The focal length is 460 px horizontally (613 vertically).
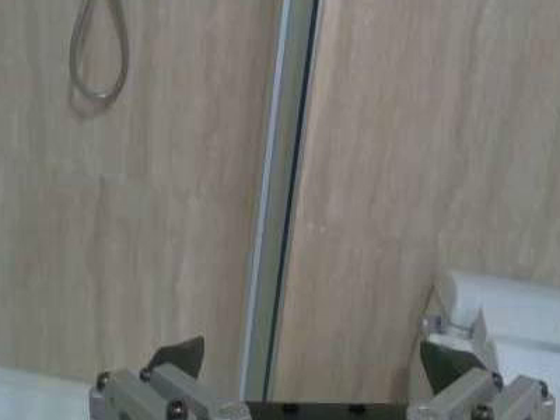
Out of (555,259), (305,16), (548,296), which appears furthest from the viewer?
(555,259)

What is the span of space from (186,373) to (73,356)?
1.210m

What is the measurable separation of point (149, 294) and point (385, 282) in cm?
61.0

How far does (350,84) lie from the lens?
1.081m

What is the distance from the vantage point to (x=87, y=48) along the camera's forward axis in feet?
3.501

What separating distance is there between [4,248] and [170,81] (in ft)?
1.763

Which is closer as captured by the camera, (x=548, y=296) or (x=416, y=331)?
(x=548, y=296)

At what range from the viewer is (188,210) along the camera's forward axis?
3.749 ft

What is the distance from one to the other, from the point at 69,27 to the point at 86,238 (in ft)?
1.260

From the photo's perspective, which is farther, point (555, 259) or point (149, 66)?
point (555, 259)

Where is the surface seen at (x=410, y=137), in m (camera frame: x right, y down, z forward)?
(0.320, -0.132, 1.104)

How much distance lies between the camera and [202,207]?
44.88 inches

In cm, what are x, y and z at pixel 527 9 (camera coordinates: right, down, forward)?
(57.1, -34.8, 103.3)

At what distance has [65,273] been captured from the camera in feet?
3.879

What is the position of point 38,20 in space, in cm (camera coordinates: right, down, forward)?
(-55.4, -32.8, 105.7)

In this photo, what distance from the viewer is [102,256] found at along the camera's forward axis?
3.842ft

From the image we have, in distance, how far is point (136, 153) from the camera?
111.5 centimetres

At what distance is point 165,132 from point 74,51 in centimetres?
24.7

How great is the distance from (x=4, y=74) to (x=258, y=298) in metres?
0.779

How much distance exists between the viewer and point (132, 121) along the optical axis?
1.100 m

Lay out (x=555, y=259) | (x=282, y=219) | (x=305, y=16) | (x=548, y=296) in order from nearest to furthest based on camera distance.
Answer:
(x=305, y=16), (x=282, y=219), (x=548, y=296), (x=555, y=259)

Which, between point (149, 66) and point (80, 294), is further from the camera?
point (80, 294)

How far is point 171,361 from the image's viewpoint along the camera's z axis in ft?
0.566
